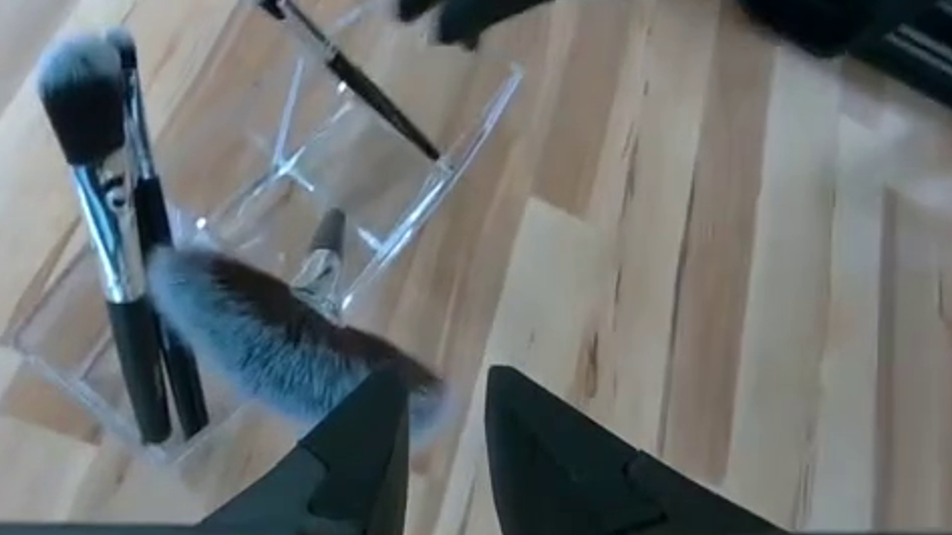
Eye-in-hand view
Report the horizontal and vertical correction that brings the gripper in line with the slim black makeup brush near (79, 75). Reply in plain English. You'd go 80 mm left and 50 mm up.
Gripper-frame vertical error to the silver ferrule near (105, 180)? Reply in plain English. Shift 25 mm up.
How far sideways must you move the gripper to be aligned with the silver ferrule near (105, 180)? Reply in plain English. Best guess: 83 mm left.
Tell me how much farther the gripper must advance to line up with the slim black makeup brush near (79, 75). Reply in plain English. Roughly 53 mm.
